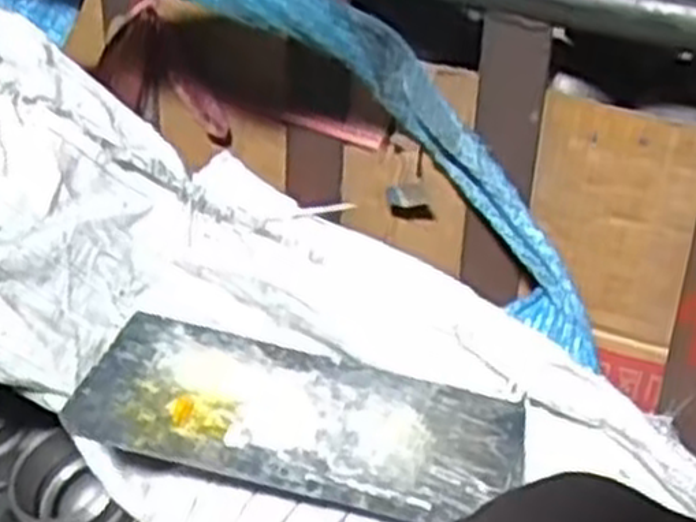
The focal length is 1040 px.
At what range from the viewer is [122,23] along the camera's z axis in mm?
685

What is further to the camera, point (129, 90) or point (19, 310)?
point (129, 90)

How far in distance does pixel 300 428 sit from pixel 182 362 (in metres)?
0.08

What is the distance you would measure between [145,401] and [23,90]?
0.608ft

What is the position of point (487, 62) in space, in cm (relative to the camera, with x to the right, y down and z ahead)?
(7.9, -11.3, 59.3)

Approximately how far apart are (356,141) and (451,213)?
2.97 inches

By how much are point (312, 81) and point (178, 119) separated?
0.388 feet

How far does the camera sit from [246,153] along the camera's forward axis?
70.6cm

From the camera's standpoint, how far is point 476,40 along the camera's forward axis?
0.59 meters

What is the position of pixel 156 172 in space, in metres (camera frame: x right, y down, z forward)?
(-0.111, -0.051, 0.615)

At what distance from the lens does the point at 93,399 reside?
547mm

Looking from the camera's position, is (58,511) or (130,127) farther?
(58,511)

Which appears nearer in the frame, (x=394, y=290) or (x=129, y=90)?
(x=394, y=290)

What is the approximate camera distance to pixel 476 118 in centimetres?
61.9

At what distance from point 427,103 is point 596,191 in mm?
112

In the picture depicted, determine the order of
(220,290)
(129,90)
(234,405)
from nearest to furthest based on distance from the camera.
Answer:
(234,405)
(220,290)
(129,90)

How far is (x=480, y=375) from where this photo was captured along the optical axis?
60.1 cm

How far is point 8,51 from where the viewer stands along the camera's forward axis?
581mm

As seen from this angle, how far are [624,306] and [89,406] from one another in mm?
322

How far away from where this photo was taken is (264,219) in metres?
0.62

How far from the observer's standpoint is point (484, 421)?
58.5cm

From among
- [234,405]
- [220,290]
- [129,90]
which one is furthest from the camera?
[129,90]

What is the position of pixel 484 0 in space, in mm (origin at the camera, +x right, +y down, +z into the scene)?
(74, -141, 564)
